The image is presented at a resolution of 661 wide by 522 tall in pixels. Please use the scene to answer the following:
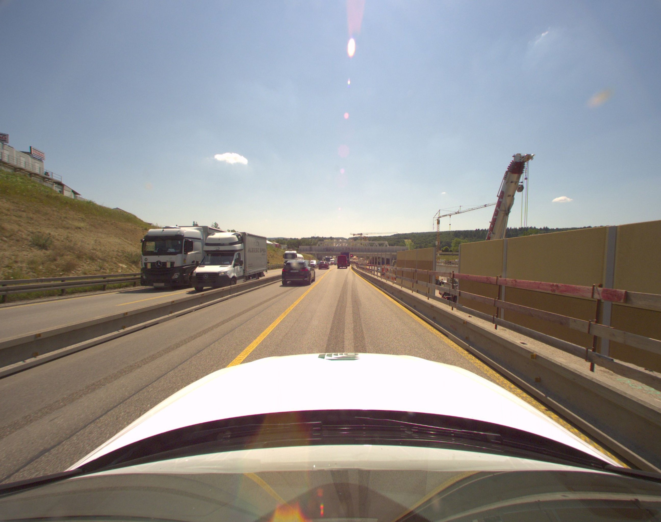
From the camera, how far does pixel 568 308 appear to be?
942 centimetres

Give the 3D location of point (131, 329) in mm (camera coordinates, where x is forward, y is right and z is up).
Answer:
(5432, -4464, -1527)

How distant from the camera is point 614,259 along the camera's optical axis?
7898 mm

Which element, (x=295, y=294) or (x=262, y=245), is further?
(x=262, y=245)

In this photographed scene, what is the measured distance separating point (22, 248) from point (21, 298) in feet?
28.3

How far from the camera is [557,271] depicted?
32.7 feet

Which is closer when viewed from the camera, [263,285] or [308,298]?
[308,298]

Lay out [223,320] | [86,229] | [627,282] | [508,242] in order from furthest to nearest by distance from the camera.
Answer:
[86,229]
[508,242]
[627,282]
[223,320]

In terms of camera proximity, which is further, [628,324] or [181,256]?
[181,256]

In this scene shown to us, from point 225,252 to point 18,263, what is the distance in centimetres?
1144

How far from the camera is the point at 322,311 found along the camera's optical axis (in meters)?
7.58

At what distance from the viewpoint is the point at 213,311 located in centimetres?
777

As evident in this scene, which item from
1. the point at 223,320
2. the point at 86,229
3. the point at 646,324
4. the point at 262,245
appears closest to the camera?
the point at 223,320

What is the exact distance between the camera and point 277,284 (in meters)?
17.3

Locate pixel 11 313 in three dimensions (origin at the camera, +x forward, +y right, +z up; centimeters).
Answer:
(796, -1042, -171)

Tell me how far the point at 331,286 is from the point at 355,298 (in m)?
4.86

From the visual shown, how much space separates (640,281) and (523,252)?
4.68m

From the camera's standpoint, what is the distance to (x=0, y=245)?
47.1 feet

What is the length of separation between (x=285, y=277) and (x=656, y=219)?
47.1 ft

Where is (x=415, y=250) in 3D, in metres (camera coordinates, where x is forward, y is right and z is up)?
(28.68, 9.30, 1.06)

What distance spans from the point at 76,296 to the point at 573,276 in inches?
834

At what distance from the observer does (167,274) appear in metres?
14.4

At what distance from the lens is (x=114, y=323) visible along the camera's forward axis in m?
5.09
